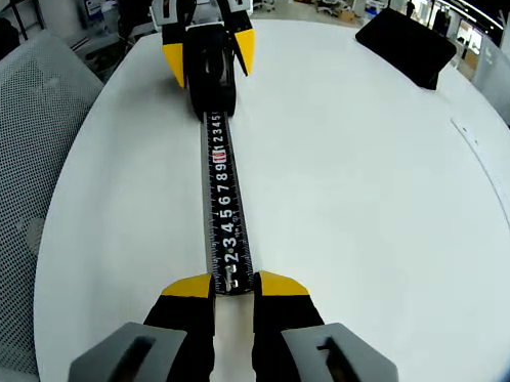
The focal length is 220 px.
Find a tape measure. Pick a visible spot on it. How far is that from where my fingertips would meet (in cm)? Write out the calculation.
Where the fingertips would meet: at (241, 265), depth ~ 12.5 cm
Tape measure: at (230, 265), depth ~ 11.7 cm
Ahead = object depth - fingertip depth = 11.7 - 12.5 = -0.8 cm
Right of the fingertips ~ -0.7 cm
Down from the fingertips ~ -0.4 cm
Distance = sqrt(ahead**2 + right**2 + down**2) = sqrt((-0.8)**2 + (-0.7)**2 + (-0.4)**2) = 1.1 cm
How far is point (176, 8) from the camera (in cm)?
16.9
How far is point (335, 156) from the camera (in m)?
0.183
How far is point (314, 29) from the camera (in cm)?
43.1
